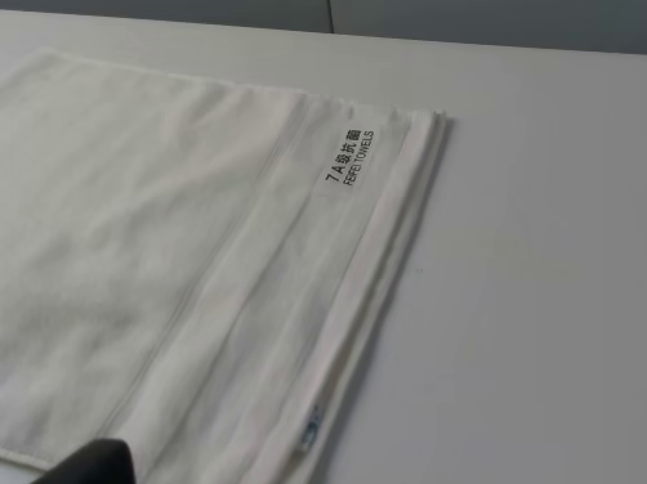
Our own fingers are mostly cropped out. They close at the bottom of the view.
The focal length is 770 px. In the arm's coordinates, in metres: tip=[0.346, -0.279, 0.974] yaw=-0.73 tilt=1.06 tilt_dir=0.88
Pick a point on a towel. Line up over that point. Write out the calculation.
Towel: at (169, 260)
Going straight down, the gripper lands: below the image
Gap right in the image ~ -0.177 m
Gap up in the image ~ 0.262 m
Image right, in the arm's axes = (cos(yaw), sin(yaw)) = (cos(-0.73), sin(-0.73)) = (0.745, -0.667)
Image up, in the arm's axes = (-sin(yaw), cos(yaw)) = (0.667, 0.745)
Move = gap right * image right + gap up * image up = -0.177 * (0.745, -0.667) + 0.262 * (0.667, 0.745) = (0.043, 0.313) m
Target = tip + move = (0.346, -0.279) + (0.043, 0.313) = (0.389, 0.034) m
Distance to move = sqrt(0.043**2 + 0.313**2) = 0.316 m
Already lined up (within 0.02 m)? 0.316 >= 0.02, so no
